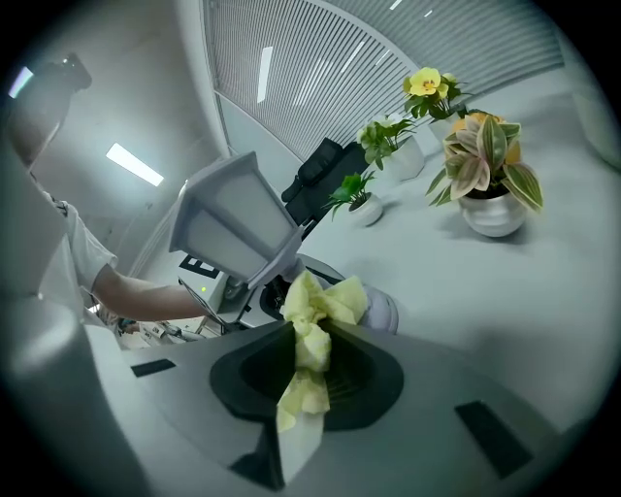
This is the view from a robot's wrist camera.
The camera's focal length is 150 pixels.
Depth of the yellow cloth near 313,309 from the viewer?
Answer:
Around 0.104 m
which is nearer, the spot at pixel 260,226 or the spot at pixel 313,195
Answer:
The spot at pixel 260,226
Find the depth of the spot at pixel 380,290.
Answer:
Around 0.134 m
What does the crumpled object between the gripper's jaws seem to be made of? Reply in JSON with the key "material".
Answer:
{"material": "fabric or soft paper"}
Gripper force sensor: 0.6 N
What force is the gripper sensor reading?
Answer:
0.6 N
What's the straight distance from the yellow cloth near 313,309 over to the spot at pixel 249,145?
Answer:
Around 2.190 m
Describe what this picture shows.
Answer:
A fisheye view from a gripper shows something pale yellow and crumpled in front of it, a grey lantern-shaped object, several potted plants on a white surface, and a person's arm at the left.
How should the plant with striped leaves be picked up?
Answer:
Gently, by its pot
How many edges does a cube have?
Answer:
A cube has 12 edges.
